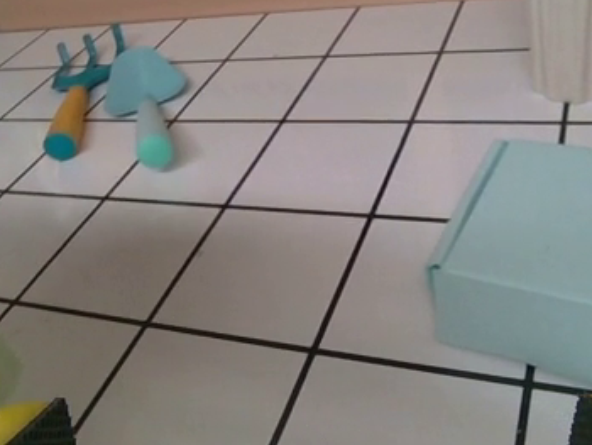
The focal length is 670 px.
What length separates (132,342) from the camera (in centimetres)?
36.1

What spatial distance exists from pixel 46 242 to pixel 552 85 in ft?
1.155

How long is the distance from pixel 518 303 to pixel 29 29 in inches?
31.26

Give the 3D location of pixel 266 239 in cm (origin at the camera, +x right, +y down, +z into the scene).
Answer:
(-1.7, 1.0, 40.0)

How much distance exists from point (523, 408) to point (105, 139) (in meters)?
0.393

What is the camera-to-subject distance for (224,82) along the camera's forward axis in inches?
22.71

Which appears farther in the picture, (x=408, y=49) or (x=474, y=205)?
(x=408, y=49)

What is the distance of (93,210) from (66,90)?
221 millimetres

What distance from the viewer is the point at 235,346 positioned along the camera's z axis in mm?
342

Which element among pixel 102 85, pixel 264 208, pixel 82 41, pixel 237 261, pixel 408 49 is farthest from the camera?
pixel 82 41

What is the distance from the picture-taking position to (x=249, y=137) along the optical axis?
494 millimetres

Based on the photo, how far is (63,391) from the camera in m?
0.346

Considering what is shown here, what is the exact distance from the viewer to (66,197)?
0.491m

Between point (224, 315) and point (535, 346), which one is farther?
point (224, 315)

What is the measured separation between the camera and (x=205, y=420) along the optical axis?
311 millimetres

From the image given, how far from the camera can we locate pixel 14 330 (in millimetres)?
391

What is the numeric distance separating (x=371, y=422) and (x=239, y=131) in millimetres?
276

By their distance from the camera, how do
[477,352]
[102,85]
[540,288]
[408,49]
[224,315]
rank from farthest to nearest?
[102,85] > [408,49] > [224,315] > [477,352] > [540,288]

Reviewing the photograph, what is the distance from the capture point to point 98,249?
43.2 centimetres

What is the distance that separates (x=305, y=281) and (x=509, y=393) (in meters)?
0.125

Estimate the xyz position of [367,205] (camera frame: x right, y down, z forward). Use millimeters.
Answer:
(43, -11, 402)

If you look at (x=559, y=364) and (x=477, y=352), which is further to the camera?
(x=477, y=352)

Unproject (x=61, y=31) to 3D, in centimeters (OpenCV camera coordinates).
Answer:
(-27.8, -22.7, 78.5)
